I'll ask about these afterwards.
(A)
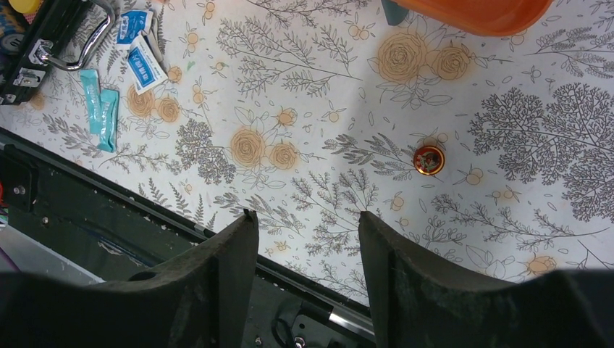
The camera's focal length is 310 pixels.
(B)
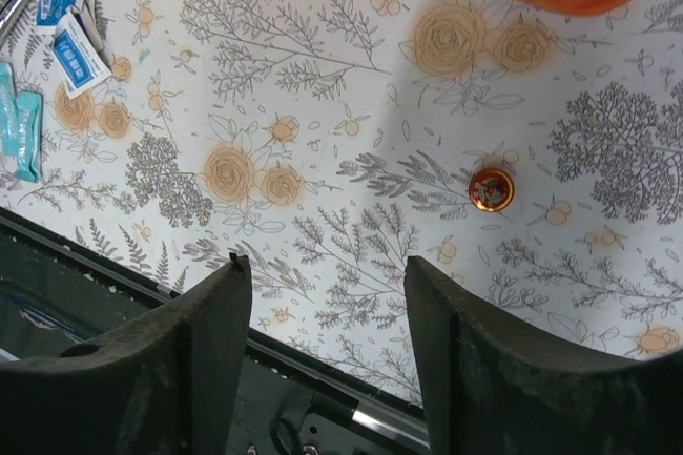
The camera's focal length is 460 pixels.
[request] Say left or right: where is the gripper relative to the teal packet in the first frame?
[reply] right
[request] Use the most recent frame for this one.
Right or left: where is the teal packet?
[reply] left
